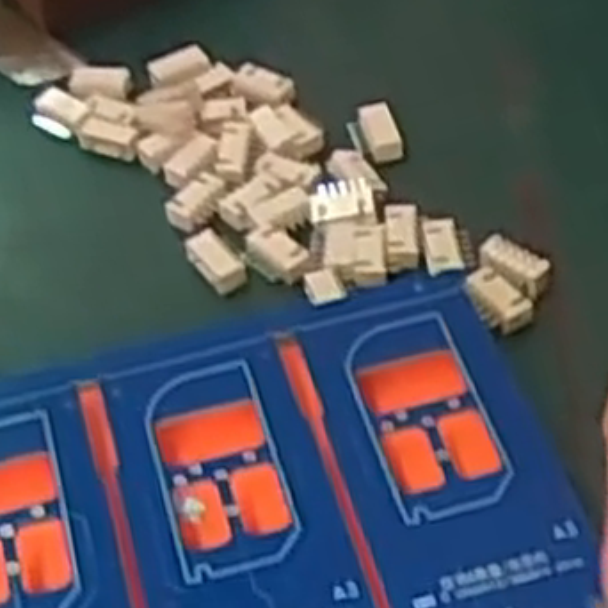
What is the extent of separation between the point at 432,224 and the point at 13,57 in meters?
0.14

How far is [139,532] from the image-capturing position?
254 millimetres

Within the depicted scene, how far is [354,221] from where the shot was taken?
1.080ft

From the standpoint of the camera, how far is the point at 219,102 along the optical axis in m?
0.36

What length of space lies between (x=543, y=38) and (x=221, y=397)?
15.9 cm

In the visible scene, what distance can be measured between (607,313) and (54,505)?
0.13 m

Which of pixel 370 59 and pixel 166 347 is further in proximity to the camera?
pixel 370 59

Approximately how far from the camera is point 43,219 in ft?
1.14

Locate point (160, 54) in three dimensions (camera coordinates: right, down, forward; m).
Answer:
(-0.038, -0.067, 0.375)

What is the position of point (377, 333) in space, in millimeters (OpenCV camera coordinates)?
(15, 6, 282)

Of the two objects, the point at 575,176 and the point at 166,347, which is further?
the point at 575,176

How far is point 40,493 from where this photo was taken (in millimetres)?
260

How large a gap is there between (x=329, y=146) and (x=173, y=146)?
0.130 ft

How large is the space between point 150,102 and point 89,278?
0.06 metres

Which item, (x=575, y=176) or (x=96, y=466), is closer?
(x=96, y=466)

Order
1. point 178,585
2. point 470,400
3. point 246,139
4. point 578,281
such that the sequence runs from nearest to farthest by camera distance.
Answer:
point 178,585, point 470,400, point 578,281, point 246,139

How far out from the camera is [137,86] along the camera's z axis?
37.5 centimetres

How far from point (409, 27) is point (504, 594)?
0.633 feet

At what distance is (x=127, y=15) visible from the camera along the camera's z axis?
0.39 metres

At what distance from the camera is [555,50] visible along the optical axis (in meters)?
0.37

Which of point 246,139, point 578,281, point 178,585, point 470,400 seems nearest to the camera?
point 178,585

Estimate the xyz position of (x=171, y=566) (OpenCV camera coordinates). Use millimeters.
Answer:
(-24, 47, 247)

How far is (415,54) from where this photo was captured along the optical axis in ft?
1.24
